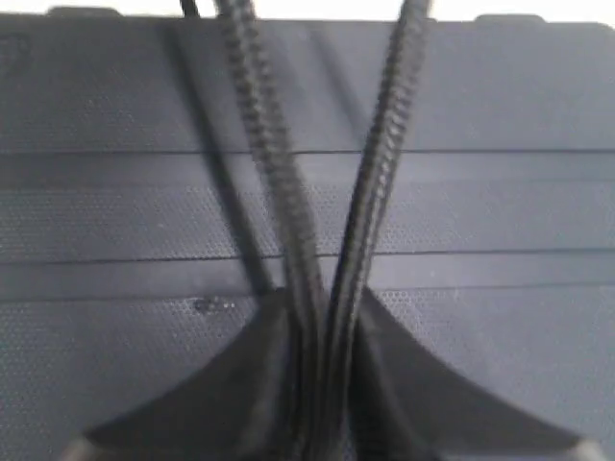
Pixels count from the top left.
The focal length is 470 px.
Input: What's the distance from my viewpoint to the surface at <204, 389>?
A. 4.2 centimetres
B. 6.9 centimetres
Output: B. 6.9 centimetres
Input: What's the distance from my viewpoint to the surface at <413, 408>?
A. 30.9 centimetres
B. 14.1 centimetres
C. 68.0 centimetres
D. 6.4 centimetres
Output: D. 6.4 centimetres
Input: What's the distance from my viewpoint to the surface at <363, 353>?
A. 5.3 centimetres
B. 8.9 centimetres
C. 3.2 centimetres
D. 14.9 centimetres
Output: B. 8.9 centimetres
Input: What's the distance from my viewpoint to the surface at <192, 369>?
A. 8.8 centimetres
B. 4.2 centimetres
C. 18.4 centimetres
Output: C. 18.4 centimetres
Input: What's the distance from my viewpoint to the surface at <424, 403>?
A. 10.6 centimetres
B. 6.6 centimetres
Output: B. 6.6 centimetres
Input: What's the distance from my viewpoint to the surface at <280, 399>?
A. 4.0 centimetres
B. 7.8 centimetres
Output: B. 7.8 centimetres
